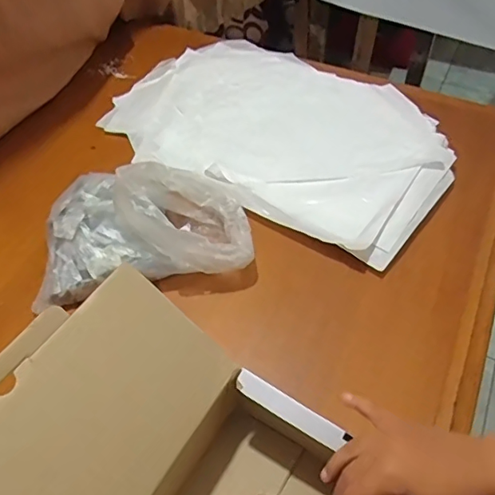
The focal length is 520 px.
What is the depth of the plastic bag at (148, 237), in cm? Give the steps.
Edge pixels: (32, 303), (254, 254)
Real size ≈ 29.0 cm
Apparent size = √((254 - 32)² + (303 - 254)²) = 227 px
Distance from the camera = focal length · real size / apparent size = 520 · 29.0 / 227 = 66.4 cm
